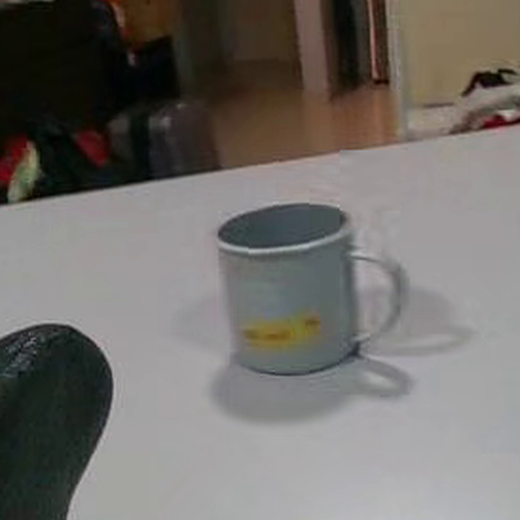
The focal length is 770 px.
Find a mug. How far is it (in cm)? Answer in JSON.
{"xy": [289, 289], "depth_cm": 38.7}
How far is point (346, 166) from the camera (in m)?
0.816
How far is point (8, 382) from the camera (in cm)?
7.7
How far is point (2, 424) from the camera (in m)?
0.073
